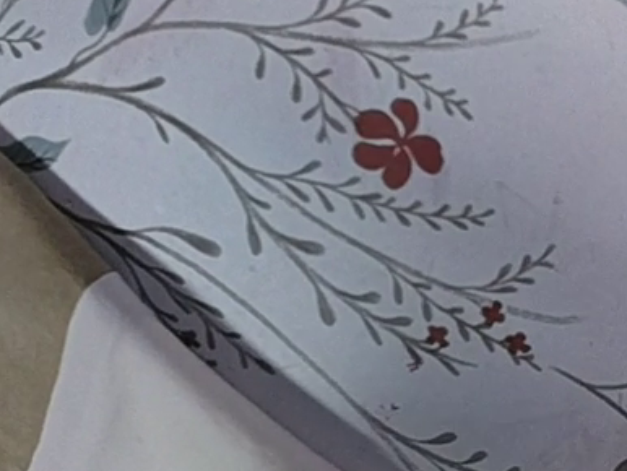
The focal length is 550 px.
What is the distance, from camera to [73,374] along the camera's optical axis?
0.364ft

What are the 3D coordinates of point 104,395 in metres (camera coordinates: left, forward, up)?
(0.045, 0.109, -0.033)

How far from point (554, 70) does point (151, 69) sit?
0.232 feet

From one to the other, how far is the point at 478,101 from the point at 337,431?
63 millimetres

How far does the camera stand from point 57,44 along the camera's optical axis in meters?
0.107

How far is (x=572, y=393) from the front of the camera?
8.1cm

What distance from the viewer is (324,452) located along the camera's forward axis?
10.0 cm

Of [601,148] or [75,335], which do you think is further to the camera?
[75,335]

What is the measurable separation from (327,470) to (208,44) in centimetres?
8.1

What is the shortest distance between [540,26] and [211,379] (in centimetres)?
8.3

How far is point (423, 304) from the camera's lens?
0.088m

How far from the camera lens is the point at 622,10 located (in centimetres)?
6.9

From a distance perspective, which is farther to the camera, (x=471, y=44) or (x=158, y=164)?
(x=158, y=164)

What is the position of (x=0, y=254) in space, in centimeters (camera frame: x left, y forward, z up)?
(7.1, 11.2, -0.3)

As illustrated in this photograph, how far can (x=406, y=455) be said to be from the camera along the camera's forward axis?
0.094 metres

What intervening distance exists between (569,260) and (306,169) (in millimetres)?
45

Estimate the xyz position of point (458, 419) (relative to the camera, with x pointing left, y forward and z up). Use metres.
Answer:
(-0.025, 0.089, -0.032)

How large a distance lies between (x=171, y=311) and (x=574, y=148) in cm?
7.9

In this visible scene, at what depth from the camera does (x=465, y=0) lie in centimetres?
7.8

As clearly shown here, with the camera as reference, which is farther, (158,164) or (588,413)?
(158,164)

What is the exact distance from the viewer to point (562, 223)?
0.256 ft
